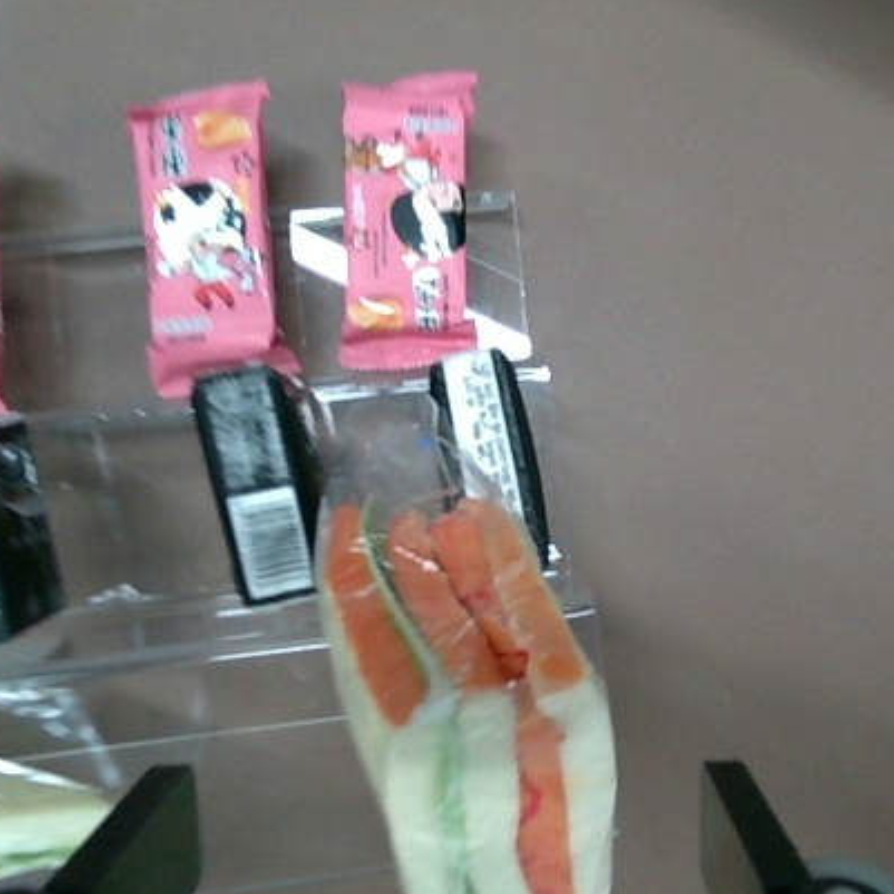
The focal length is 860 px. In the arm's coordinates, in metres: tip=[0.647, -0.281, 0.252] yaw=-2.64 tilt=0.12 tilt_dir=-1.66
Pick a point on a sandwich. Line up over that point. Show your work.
Sandwich: pixel (469, 745)
Spot straight below the gripper: (457, 757)
Error right in the image ≈ 0.002 m
Error up in the image ≈ 0.002 m
Image right, in the arm's axes = (cos(yaw), sin(yaw)) = (cos(-2.64), sin(-2.64)) = (-0.877, -0.481)
Image up, in the arm's axes = (-sin(yaw), cos(yaw)) = (0.481, -0.877)
Move = error right × image right + error up × image up = 0.002 × (-0.877, -0.481) + 0.002 × (0.481, -0.877) = (-0.001, -0.003) m
Target = tip + move = (0.647, -0.281) + (-0.001, -0.003) = (0.646, -0.284) m
Length of the move = √((-0.001)² + (-0.003)²) = 0.003 m
Lined up to begin with (within 0.02 m)? 0.003 < 0.02, so yes
